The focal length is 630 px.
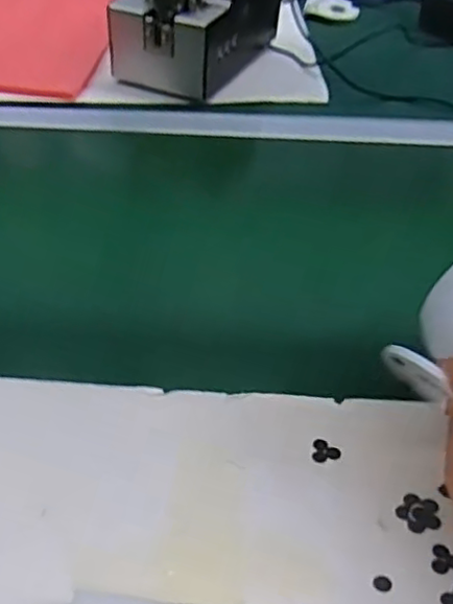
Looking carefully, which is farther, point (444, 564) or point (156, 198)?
point (156, 198)

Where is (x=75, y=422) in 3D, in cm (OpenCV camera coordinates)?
(-10.3, 8.2, 41.8)

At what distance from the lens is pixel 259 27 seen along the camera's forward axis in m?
0.878

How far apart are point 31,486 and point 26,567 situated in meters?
0.057

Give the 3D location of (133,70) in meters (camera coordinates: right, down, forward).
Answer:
(-0.112, -0.256, 0.799)

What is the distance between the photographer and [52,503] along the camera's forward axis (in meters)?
0.370

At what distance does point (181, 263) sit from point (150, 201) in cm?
13.4

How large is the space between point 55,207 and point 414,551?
106.2 cm

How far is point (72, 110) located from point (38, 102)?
4.1 cm

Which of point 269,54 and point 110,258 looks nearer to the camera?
point 269,54

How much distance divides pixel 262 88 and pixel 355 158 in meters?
0.439

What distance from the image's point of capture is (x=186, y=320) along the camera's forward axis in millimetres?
1352

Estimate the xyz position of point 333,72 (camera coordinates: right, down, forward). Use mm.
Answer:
(115, -249, 830)

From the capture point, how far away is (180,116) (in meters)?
0.804

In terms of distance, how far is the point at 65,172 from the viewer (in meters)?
1.255

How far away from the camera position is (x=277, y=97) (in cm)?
81.9

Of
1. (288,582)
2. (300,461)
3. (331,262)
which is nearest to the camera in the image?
(288,582)

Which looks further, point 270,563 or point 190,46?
point 190,46

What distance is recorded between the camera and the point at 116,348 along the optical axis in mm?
1372

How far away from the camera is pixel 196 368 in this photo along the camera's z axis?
1.350 metres

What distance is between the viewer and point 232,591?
1.097 feet

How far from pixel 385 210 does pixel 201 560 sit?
977mm

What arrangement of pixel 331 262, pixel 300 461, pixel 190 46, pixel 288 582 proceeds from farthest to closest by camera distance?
pixel 331 262 → pixel 190 46 → pixel 300 461 → pixel 288 582
